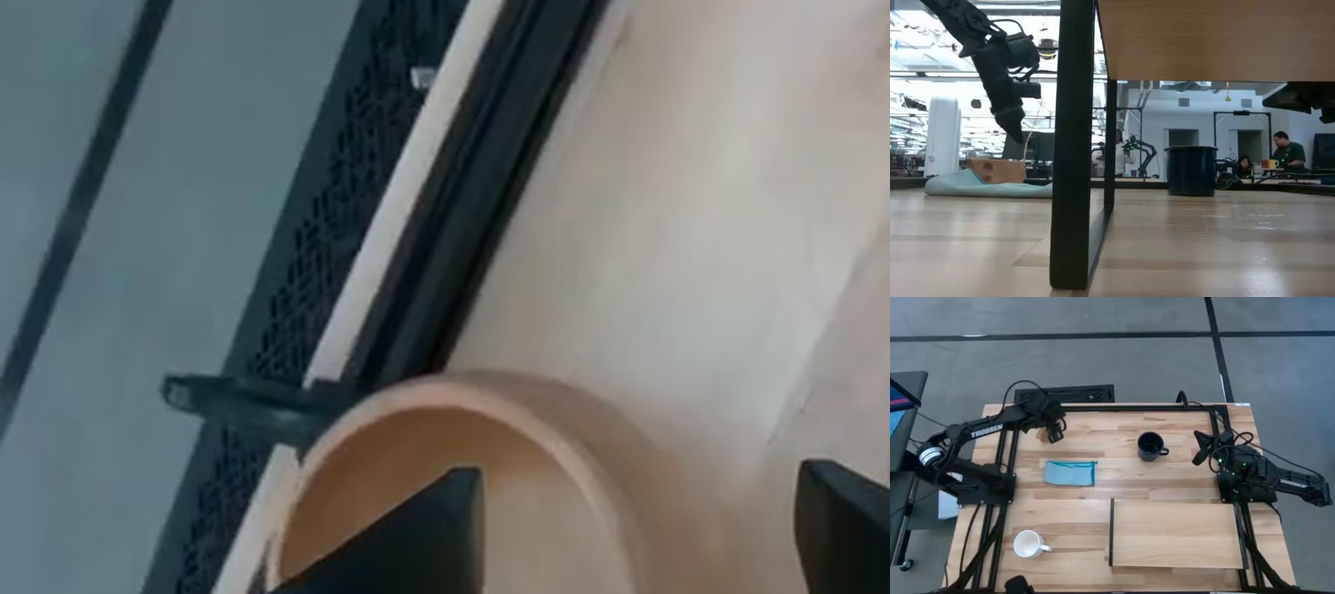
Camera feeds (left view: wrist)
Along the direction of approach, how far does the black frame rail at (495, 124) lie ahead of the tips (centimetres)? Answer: Looking down the gripper's axis, the fingertips are behind the black frame rail at (495, 124) by 15.7 centimetres.
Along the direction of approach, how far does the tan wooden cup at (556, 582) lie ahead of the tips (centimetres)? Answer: Looking down the gripper's axis, the fingertips are behind the tan wooden cup at (556, 582) by 10.0 centimetres.
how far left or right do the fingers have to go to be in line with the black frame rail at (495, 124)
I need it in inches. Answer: The TCP must translate sideways to align with the black frame rail at (495, 124), by 1.1 inches left.
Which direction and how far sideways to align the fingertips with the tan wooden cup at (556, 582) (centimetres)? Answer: Compared with the fingertips, the tan wooden cup at (556, 582) sits off to the side by 1.1 centimetres left.
